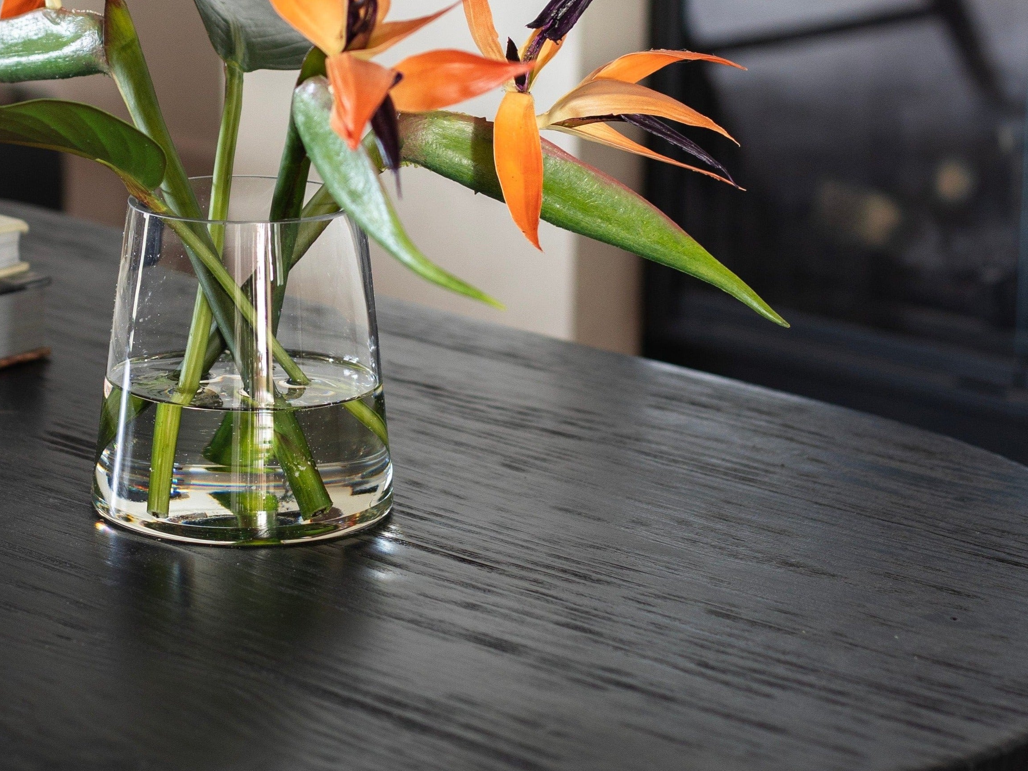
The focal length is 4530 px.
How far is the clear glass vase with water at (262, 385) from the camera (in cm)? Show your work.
Endpoints: (243, 178), (243, 544)
Actual size ≈ 18.2 cm
Size in pixels = 544 - 178 = 366 px
Distance = focal length · actual size / size in pixels = 4530 · 18.2 / 366 = 225.3 cm
